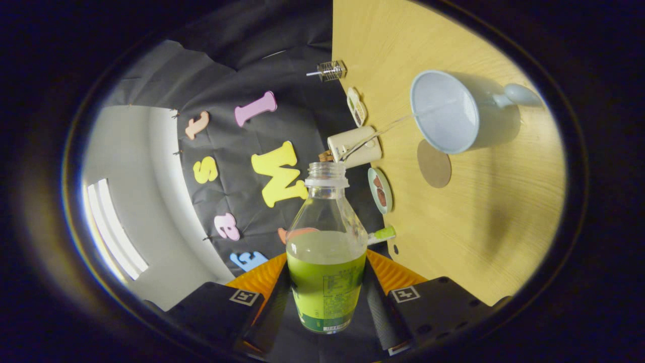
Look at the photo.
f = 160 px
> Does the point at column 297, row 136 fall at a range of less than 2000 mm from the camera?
yep
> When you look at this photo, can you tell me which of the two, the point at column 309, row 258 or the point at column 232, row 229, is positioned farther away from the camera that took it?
the point at column 232, row 229
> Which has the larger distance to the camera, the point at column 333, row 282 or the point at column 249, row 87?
the point at column 249, row 87
